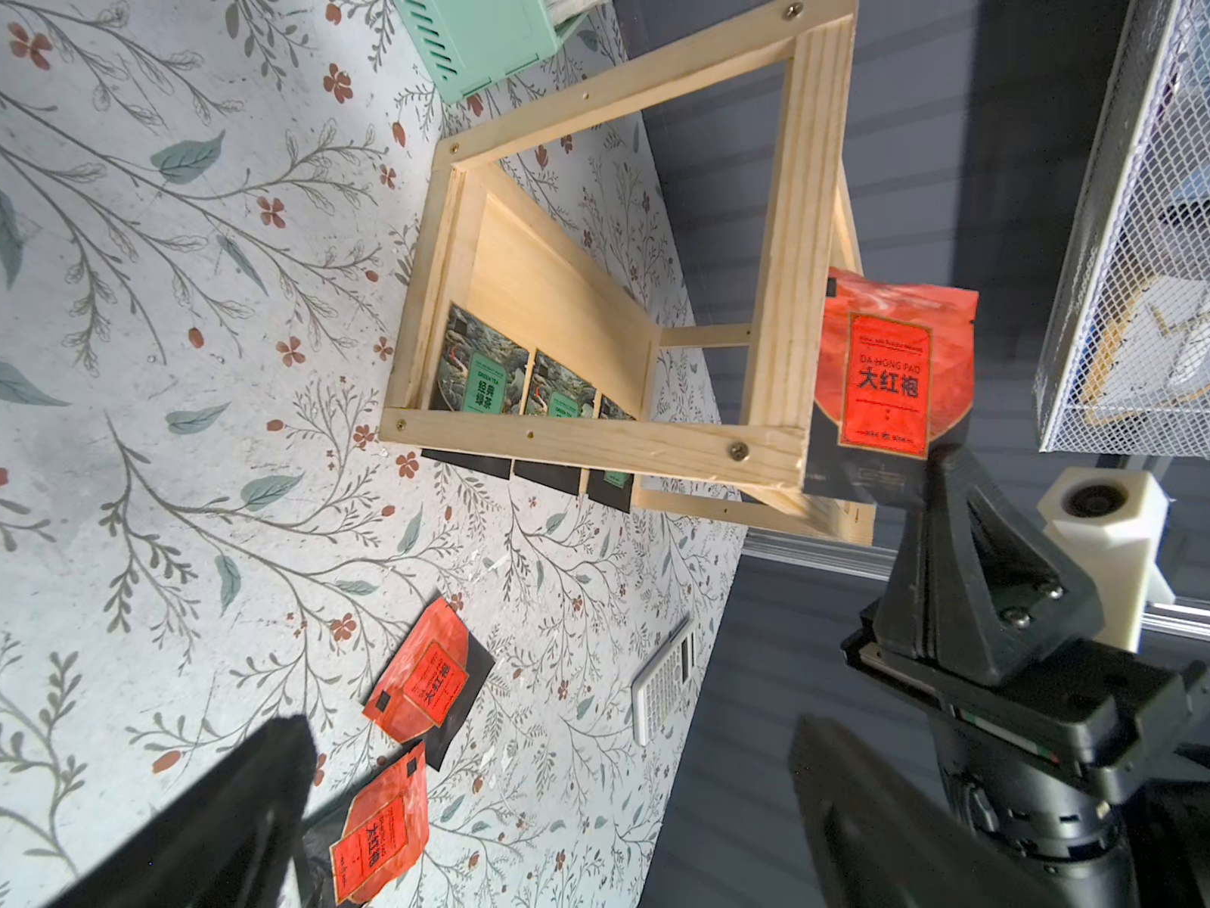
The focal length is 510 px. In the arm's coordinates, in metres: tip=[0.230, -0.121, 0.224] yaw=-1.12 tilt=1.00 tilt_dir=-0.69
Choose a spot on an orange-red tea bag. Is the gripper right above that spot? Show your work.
Orange-red tea bag: at (894, 370)
Where the gripper would land: (141, 549)
Offset right in the image ~ 0.171 m
Offset up in the image ~ 0.068 m
Image right, in the arm's axes = (cos(yaw), sin(yaw)) = (cos(-1.12), sin(-1.12)) = (0.436, -0.900)
Image up, in the arm's axes = (-sin(yaw), cos(yaw)) = (0.900, 0.436)
Move = offset right * image right + offset up * image up = 0.171 * (0.436, -0.900) + 0.068 * (0.900, 0.436) = (0.136, -0.124) m
Goal = tip + move = (0.230, -0.121) + (0.136, -0.124) = (0.366, -0.245) m
Distance to move = sqrt(0.136**2 + (-0.124)**2) = 0.184 m
Lined up (within 0.02 m)? 0.184 >= 0.02, so no
